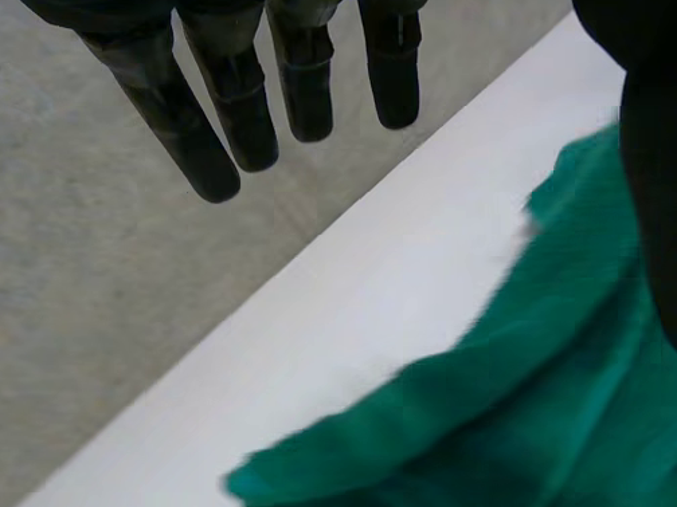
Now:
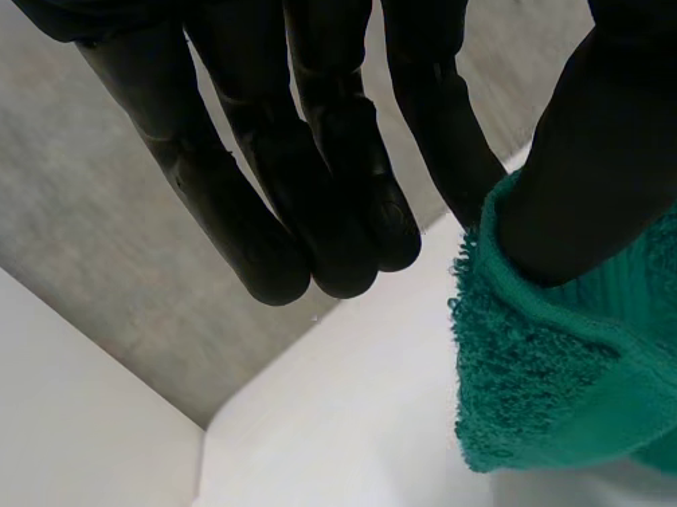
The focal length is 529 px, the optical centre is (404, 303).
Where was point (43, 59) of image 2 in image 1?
out of view
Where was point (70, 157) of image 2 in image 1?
out of view
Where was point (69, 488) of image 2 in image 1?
out of view
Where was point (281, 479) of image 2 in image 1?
out of view
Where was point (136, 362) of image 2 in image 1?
out of view
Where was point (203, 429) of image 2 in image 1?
out of view
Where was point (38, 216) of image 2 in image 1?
out of view
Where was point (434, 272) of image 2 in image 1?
[214, 388]
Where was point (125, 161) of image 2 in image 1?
out of view
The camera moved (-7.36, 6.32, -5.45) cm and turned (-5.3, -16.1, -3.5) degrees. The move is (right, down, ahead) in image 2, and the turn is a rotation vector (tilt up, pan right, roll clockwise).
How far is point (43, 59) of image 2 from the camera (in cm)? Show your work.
In image 1: out of view, so can't triangulate
Depth ≈ 54.4 cm
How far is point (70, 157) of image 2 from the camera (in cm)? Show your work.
In image 1: out of view, so can't triangulate
Depth ≈ 57.7 cm
